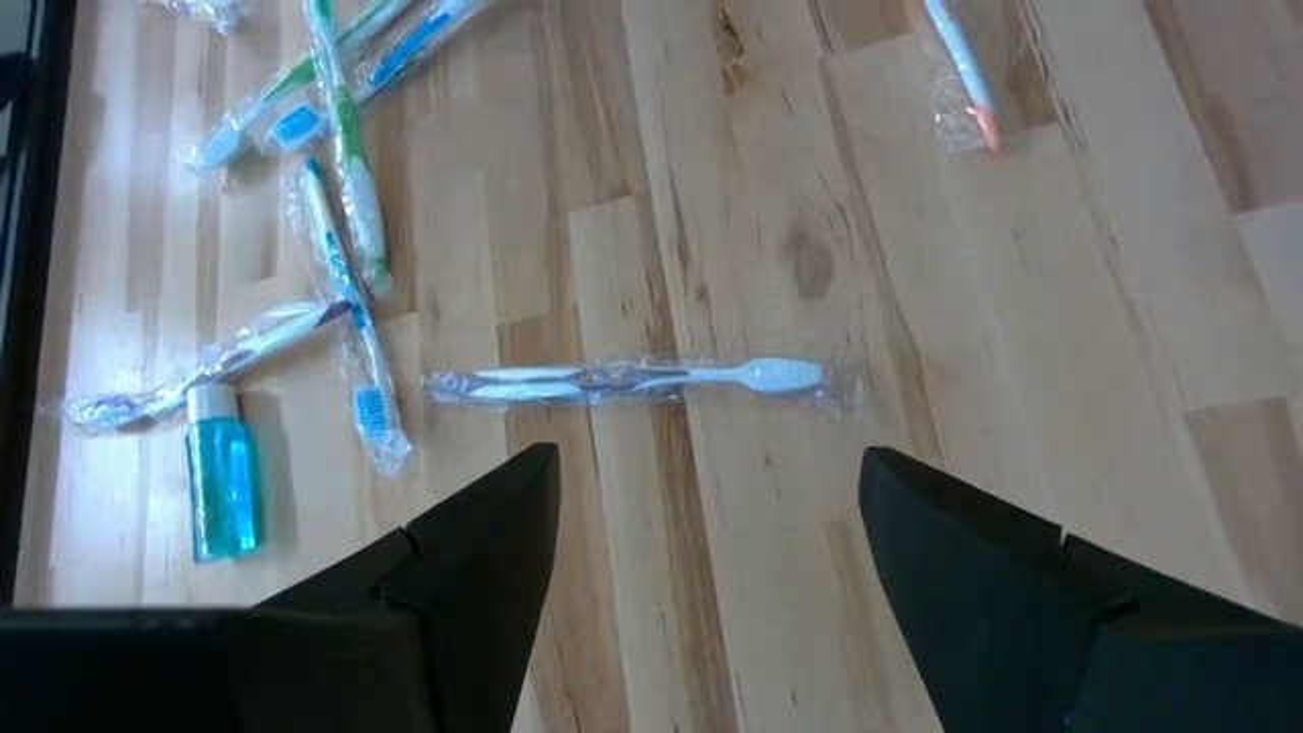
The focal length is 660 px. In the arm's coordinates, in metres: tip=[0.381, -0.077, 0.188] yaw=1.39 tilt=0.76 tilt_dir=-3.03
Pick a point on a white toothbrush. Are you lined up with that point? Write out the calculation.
White toothbrush: at (377, 418)
Going straight down, the gripper lands at: (796, 571)
Offset right in the picture: about -0.192 m
Offset up in the picture: about 0.073 m
Picture right, in the arm's axes = (cos(yaw), sin(yaw)) = (cos(1.39), sin(1.39)) = (0.180, 0.984)
Picture up, in the arm's axes = (-sin(yaw), cos(yaw)) = (-0.984, 0.180)
Move = offset right * picture right + offset up * picture up = -0.192 * (0.180, 0.984) + 0.073 * (-0.984, 0.180) = (-0.106, -0.176) m
Target = tip + move = (0.381, -0.077) + (-0.106, -0.176) = (0.275, -0.253) m
Length of the move = sqrt((-0.106)^2 + (-0.176)^2) = 0.205 m
Lined up (within 0.02 m)? 0.205 >= 0.02, so no
